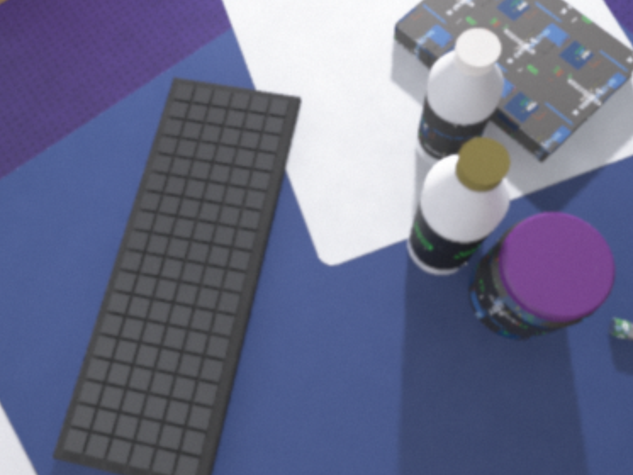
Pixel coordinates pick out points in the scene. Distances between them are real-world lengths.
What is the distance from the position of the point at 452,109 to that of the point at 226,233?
0.720ft

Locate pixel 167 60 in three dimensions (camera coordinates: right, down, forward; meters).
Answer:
(-0.379, -0.449, 1.400)

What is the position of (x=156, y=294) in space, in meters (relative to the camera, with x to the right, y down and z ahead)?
(-0.139, 0.049, 0.485)

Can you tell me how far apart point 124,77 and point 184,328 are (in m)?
1.10

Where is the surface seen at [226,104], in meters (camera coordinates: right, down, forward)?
(-0.087, -0.128, 0.532)

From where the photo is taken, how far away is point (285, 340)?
484mm

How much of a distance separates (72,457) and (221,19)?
1218 mm

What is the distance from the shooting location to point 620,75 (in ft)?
1.65

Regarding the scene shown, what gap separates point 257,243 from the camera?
1.622ft

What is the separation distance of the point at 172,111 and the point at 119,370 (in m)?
0.24

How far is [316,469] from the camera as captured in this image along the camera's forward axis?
45.4 centimetres

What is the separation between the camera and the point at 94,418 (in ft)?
1.52

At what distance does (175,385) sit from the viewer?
1.518 feet

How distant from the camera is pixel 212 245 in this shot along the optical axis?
49.7 cm

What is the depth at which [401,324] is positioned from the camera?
1.577 feet

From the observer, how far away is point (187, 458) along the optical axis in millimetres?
447

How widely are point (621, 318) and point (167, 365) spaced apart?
0.38m
